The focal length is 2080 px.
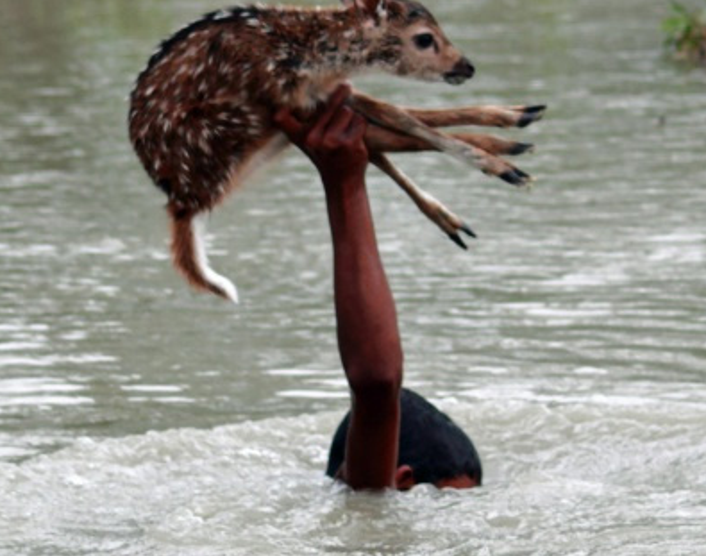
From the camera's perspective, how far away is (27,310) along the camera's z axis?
26.6ft

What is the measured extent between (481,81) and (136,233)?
5.49 meters

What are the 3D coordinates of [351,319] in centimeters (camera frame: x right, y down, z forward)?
(0, 10, 525)

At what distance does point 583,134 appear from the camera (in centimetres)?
1248

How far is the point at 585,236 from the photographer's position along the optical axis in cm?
930

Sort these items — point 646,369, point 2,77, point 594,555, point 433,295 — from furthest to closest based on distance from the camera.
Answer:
point 2,77 > point 433,295 > point 646,369 > point 594,555

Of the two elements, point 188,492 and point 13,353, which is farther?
point 13,353

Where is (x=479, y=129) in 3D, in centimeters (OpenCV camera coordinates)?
(79, -92, 1297)

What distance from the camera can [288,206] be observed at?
10.5m

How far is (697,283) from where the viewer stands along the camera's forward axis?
8.19 meters

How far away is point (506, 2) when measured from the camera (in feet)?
69.0

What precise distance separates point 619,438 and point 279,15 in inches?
66.7

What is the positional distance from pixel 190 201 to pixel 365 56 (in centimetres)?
57

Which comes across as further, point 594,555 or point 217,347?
point 217,347

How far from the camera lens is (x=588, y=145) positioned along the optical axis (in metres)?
12.1

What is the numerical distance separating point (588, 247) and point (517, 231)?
58cm

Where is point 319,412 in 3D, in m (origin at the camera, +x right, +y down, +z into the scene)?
(-0.11, 0.42, 6.56)

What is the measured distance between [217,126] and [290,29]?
30 centimetres

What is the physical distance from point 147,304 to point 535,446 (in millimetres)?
2599

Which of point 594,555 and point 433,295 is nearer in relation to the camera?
point 594,555

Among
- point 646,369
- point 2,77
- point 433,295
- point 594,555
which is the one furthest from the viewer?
point 2,77

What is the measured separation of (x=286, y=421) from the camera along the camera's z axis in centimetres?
633

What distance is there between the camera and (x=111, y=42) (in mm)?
18393
